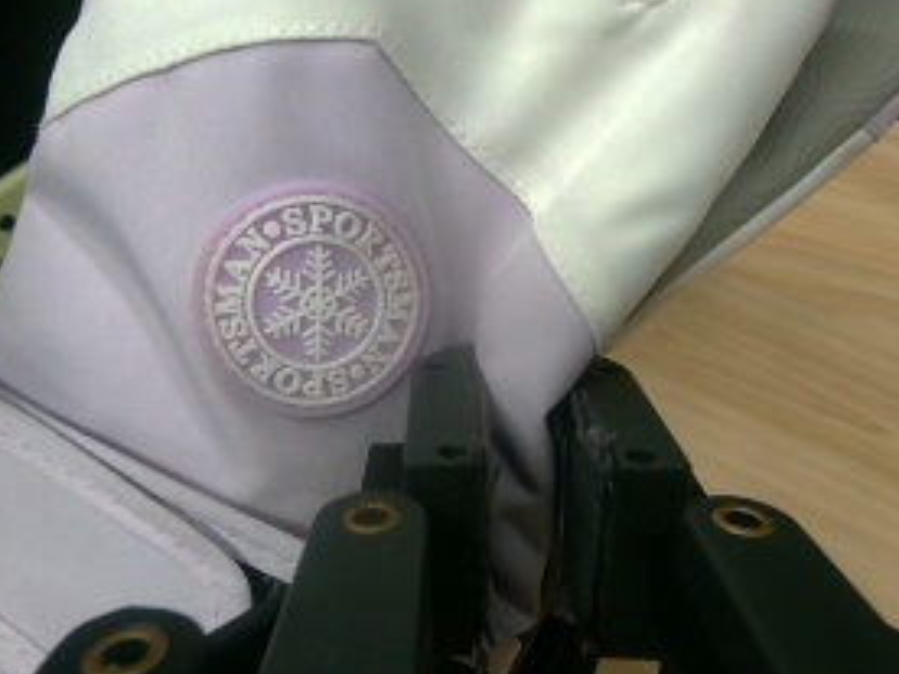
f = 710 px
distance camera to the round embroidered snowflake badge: 9.2 centimetres
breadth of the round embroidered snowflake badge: 2.8 centimetres
